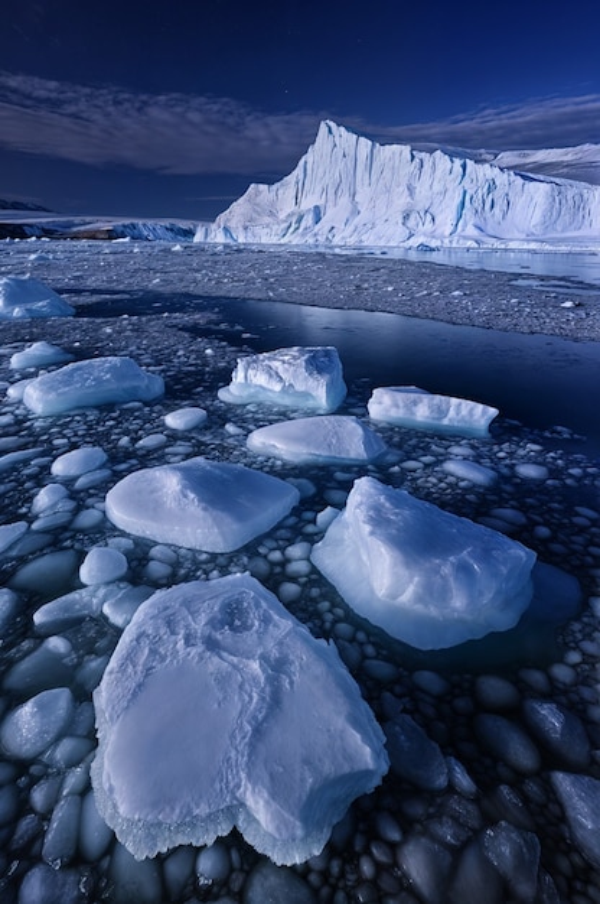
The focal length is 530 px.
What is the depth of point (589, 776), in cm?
213.2
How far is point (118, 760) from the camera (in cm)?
197.5
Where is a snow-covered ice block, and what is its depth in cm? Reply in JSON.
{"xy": [230, 725], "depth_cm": 204.8}
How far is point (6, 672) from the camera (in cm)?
249.2
